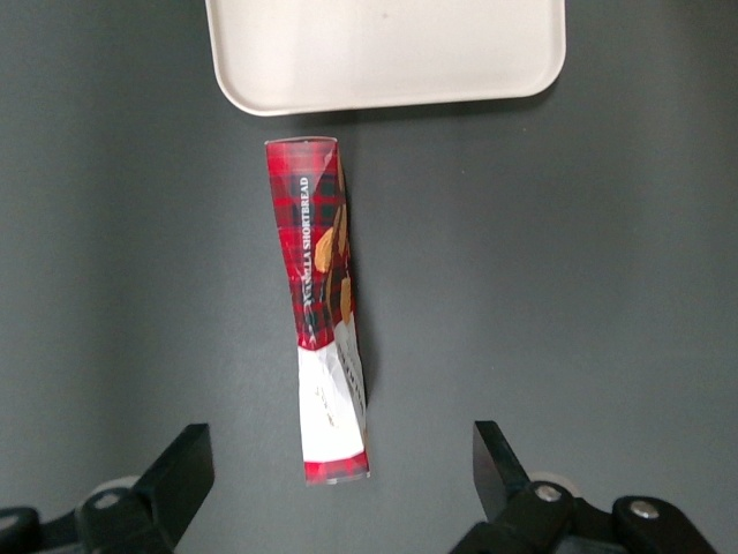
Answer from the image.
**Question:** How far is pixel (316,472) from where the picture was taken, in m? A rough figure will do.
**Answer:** It's about 0.28 m away.

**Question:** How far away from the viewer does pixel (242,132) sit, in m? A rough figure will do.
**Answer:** It's 0.34 m away.

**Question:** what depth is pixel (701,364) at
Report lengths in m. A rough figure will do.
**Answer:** Somewhere near 0.40 m.

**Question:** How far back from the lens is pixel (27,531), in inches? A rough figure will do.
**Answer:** 4 in or so.

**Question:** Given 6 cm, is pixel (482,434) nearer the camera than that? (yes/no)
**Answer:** no

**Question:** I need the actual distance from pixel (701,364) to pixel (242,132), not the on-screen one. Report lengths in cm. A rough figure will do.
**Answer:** Roughly 44 cm.

